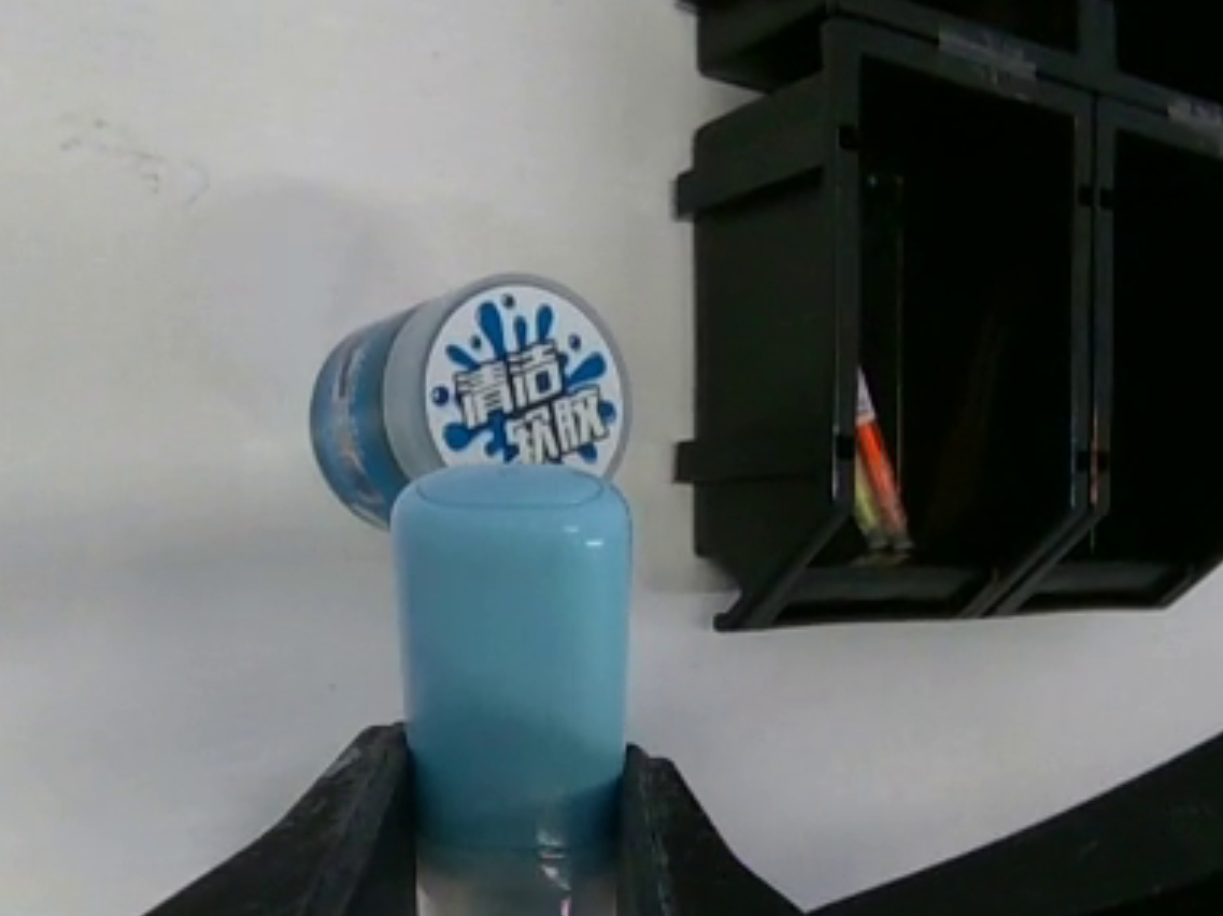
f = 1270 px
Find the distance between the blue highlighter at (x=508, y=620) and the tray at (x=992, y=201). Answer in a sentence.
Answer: A string stretched from the blue highlighter at (x=508, y=620) to the tray at (x=992, y=201) would measure 0.384 m.
